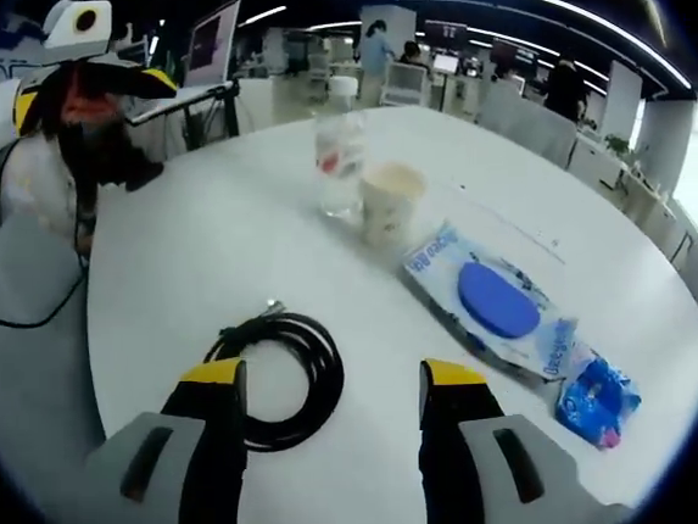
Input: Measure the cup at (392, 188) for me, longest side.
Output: Approx. 0.091 m.
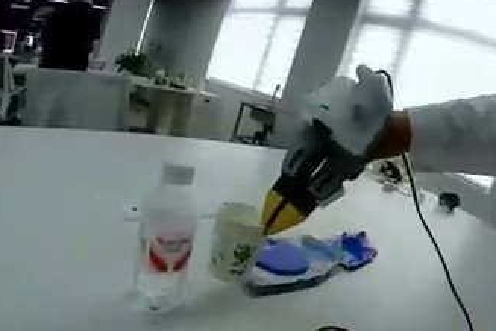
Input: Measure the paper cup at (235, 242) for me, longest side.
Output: Approx. 0.092 m.
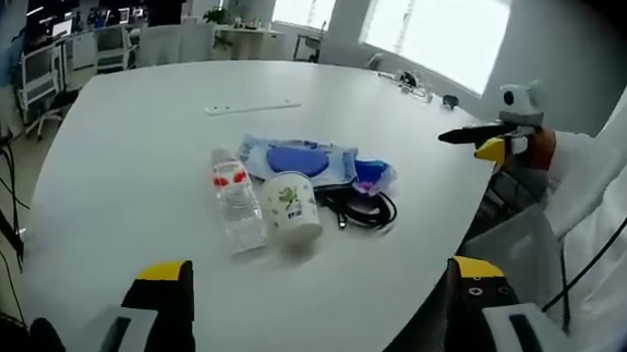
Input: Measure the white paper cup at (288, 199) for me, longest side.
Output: Approx. 0.093 m.
